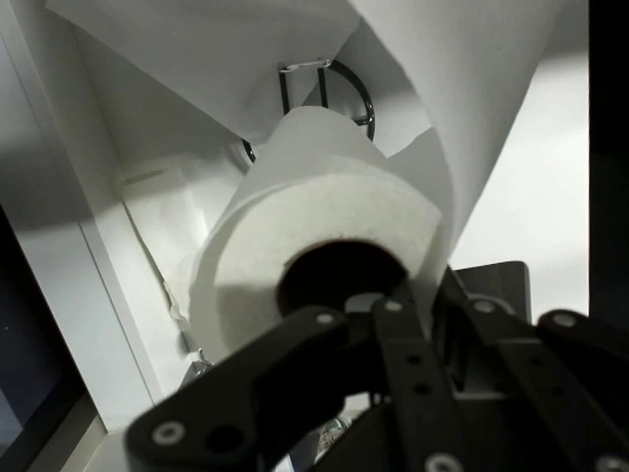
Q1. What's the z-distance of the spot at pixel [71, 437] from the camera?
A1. Its depth is about 63.0 centimeters.

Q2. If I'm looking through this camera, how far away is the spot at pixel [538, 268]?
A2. I'd estimate 66.7 centimeters.

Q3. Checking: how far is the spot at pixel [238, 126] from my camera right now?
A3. Somewhere near 60.3 centimeters.

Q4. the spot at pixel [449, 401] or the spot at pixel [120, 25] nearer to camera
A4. That would be the spot at pixel [449, 401].

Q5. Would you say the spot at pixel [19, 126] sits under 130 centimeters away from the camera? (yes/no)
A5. yes

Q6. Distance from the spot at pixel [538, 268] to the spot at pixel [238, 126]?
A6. That's roughly 45.2 centimeters.

